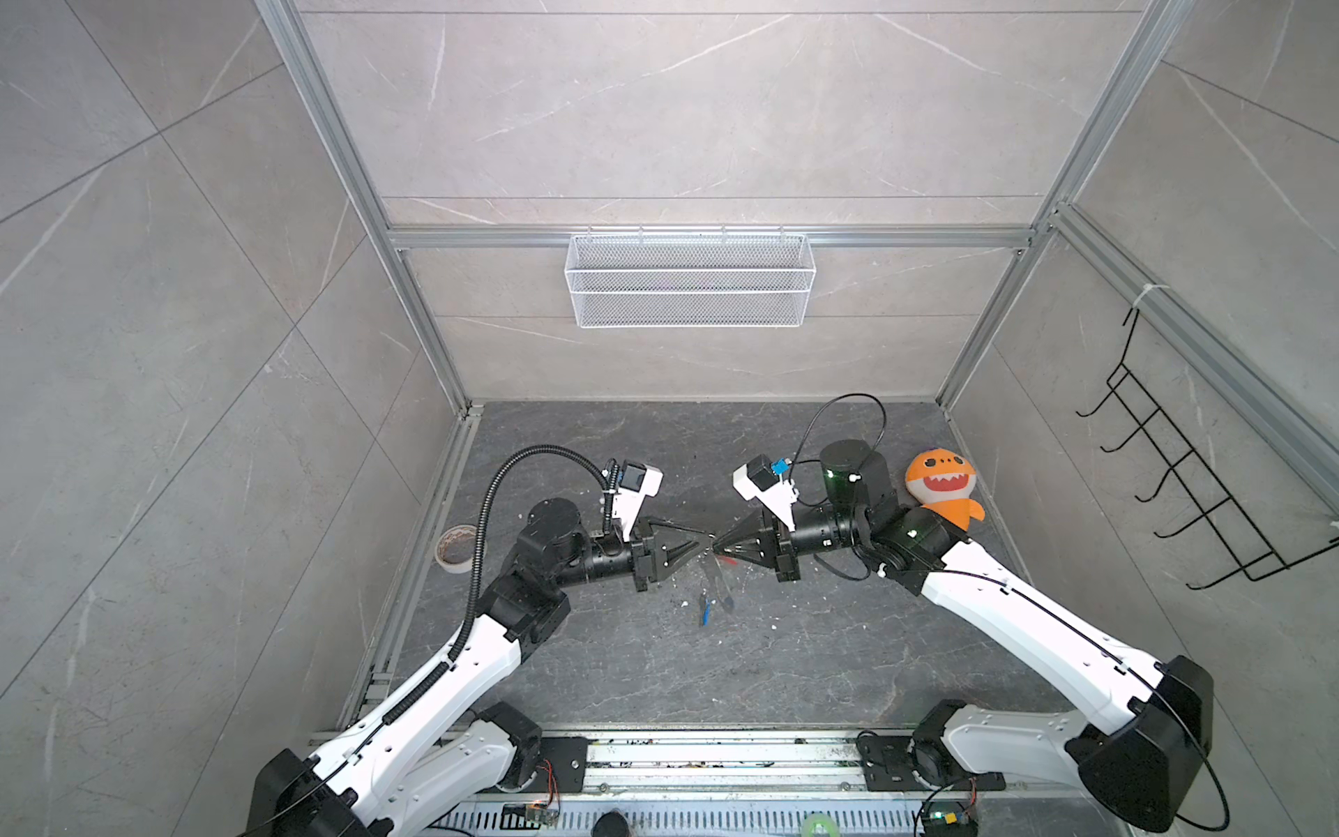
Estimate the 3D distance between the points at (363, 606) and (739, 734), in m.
0.679
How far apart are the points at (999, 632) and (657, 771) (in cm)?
53.3
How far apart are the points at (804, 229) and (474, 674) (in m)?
0.861
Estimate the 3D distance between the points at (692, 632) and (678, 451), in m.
0.406
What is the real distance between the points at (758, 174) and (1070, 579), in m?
0.898
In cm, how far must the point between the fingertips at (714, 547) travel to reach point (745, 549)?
3.9
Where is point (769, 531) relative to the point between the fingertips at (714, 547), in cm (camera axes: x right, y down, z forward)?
6.3, -2.8, -4.7
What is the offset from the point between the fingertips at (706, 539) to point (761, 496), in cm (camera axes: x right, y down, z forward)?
6.1, -6.1, -5.8
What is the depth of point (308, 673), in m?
0.776
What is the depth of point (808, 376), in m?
1.209
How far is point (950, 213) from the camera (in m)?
0.916
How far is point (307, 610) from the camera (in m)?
0.768
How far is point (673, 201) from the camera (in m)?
0.896
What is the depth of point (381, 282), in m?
0.962
